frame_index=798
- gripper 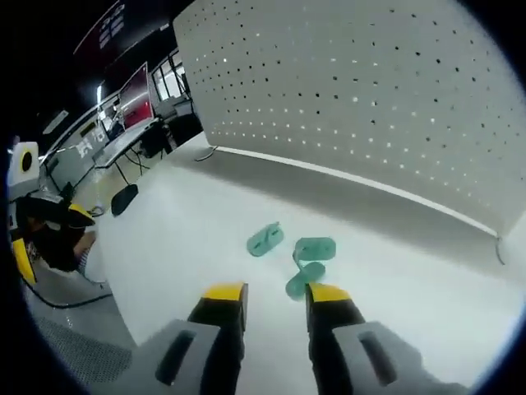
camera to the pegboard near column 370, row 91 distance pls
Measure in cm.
14.9 cm
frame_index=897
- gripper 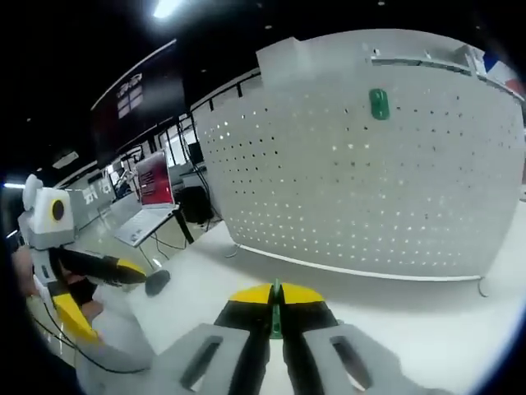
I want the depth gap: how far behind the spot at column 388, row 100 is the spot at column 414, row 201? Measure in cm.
3.6 cm
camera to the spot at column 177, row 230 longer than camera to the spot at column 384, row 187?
yes
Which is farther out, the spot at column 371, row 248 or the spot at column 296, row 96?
the spot at column 371, row 248
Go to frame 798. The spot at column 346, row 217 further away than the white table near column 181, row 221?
no
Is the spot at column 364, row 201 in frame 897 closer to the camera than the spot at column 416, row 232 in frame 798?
no
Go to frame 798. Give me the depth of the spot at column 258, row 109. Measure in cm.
26.2 cm
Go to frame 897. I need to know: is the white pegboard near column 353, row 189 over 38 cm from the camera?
no
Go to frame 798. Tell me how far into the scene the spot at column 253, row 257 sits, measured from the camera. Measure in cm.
19.1 cm
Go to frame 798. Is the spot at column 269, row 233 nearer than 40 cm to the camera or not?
yes
